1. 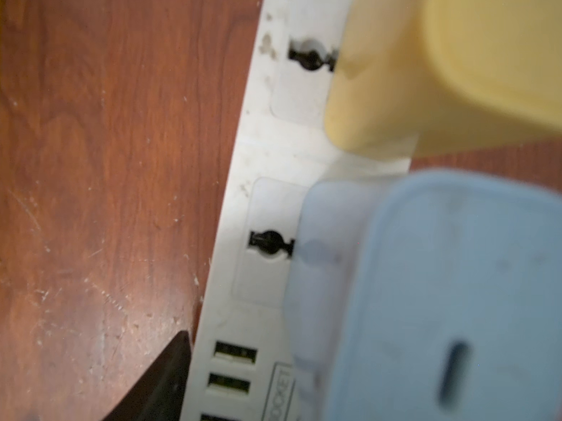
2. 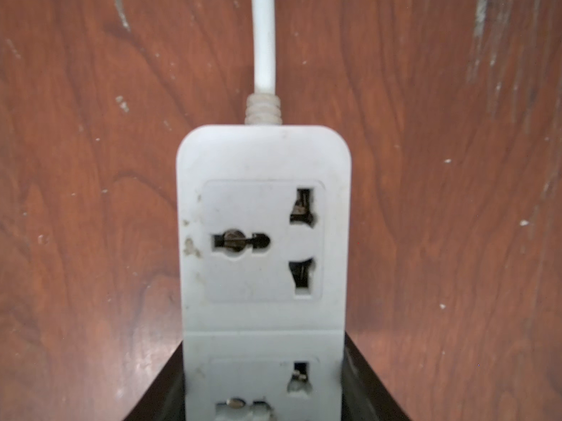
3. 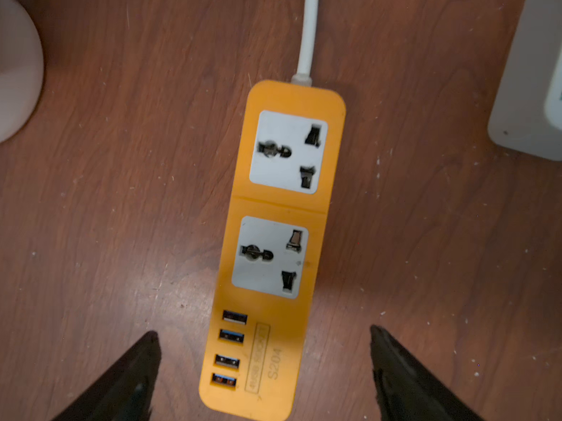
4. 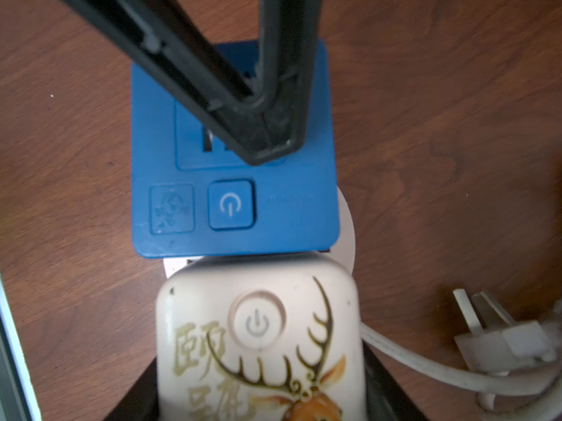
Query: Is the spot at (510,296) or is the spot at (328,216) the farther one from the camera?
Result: the spot at (510,296)
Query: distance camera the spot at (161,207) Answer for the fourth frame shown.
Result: roughly 7.2 centimetres
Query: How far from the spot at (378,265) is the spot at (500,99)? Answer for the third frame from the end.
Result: roughly 7.9 centimetres
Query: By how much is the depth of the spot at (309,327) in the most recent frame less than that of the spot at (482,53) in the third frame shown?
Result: 8.4 centimetres
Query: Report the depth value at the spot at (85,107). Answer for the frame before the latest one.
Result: roughly 15.0 centimetres
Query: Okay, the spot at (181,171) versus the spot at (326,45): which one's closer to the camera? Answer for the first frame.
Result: the spot at (326,45)
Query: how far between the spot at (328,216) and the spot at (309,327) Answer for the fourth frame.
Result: roughly 2.8 centimetres
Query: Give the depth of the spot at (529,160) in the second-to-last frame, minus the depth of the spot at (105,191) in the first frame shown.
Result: 5.4 centimetres
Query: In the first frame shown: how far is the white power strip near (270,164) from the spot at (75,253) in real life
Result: roughly 8.9 centimetres
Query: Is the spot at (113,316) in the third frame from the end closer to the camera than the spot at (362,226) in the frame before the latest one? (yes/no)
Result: yes
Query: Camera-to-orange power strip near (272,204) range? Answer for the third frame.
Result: roughly 11.7 centimetres
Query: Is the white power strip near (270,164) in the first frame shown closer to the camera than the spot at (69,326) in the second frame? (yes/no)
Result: yes
